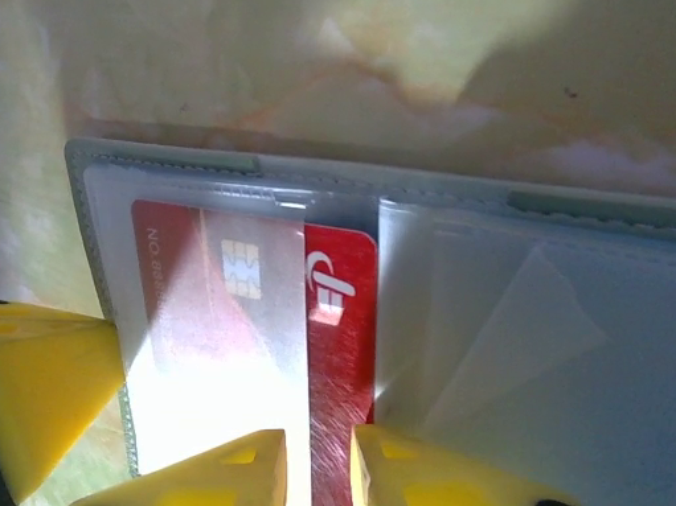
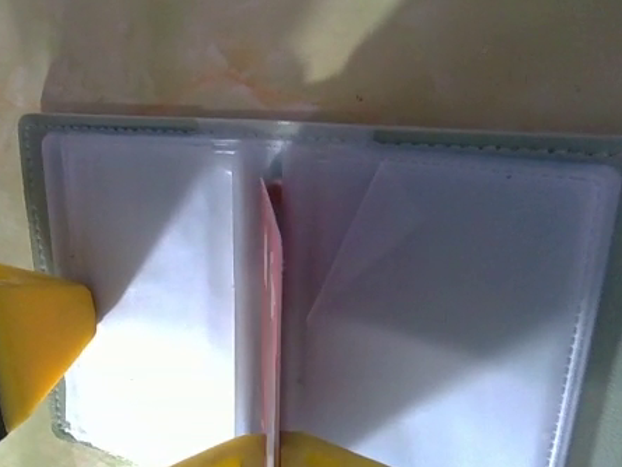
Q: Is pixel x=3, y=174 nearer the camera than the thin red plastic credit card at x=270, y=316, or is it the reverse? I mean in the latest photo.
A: It looks like the thin red plastic credit card at x=270, y=316 is nearer.
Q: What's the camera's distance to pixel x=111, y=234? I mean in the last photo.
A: Roughly 14.0 centimetres.
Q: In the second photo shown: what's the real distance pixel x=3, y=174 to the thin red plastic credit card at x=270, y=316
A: I get 10.0 centimetres.
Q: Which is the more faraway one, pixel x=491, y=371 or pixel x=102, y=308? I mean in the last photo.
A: Pixel x=102, y=308, by depth.
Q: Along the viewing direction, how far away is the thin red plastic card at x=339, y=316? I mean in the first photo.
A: Maybe 9.1 centimetres.
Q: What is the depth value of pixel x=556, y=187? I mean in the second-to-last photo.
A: That's 7.0 centimetres.
